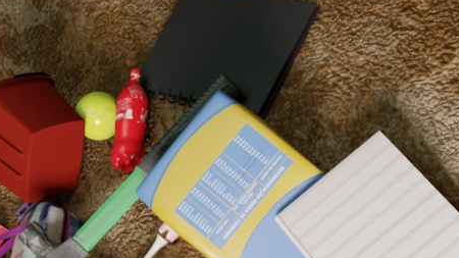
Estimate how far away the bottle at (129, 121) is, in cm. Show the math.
Edges: (137, 68), (126, 173)
Real span ≈ 13.9 cm
Span in the image = √((137 - 126)² + (173 - 68)²) = 106 px
Focal length ≈ 940 px
Distance = focal length × real span / span in the image = 940 × 13.9 / 106 = 123.3 cm
